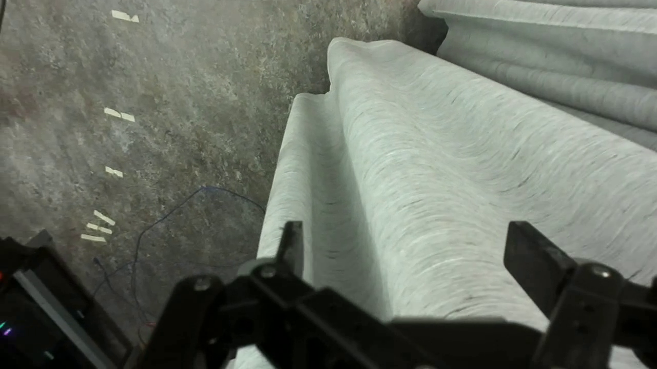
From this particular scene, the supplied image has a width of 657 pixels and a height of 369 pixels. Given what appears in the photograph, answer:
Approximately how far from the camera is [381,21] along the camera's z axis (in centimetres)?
153.0

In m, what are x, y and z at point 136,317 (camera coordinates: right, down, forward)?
(-1.106, 0.759, 2.157)

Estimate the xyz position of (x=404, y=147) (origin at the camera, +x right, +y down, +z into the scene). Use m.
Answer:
(0.087, -0.044, 0.439)

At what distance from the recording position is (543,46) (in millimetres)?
843

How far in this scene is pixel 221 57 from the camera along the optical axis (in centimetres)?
157.3

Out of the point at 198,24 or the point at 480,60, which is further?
the point at 198,24

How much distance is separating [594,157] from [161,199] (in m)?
1.836

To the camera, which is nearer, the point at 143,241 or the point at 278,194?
the point at 278,194

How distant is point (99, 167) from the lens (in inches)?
70.19

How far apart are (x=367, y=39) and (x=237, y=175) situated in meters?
0.850

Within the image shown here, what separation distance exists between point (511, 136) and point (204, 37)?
140.5 centimetres

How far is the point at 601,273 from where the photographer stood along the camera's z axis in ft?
0.371

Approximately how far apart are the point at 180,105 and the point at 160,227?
2.145 ft

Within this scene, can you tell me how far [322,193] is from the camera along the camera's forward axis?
0.710 metres

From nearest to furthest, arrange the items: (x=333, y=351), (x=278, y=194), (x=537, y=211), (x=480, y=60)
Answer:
(x=333, y=351), (x=537, y=211), (x=278, y=194), (x=480, y=60)

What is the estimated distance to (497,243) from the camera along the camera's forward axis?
0.959ft

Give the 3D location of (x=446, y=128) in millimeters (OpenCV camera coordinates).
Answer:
(194, -94, 625)

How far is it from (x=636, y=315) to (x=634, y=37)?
55.1cm

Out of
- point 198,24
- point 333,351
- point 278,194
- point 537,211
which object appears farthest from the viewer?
point 198,24

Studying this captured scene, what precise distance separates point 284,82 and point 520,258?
1.571 m

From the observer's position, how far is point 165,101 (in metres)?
1.652

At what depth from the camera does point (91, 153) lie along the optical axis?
1.758 m

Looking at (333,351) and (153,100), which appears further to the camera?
(153,100)
